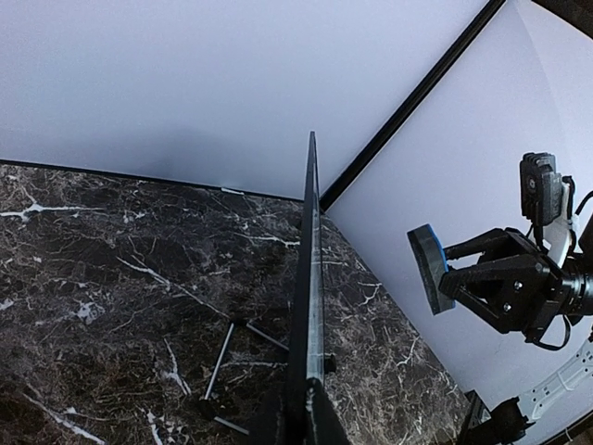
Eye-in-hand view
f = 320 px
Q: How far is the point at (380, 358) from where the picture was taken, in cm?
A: 55.8 centimeters
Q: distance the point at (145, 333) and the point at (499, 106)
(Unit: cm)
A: 92.3 centimeters
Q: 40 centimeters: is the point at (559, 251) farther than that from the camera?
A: Nope
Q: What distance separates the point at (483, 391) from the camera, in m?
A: 0.667 meters
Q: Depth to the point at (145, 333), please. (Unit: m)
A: 0.319 meters
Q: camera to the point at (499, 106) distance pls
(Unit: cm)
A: 68.2 centimeters
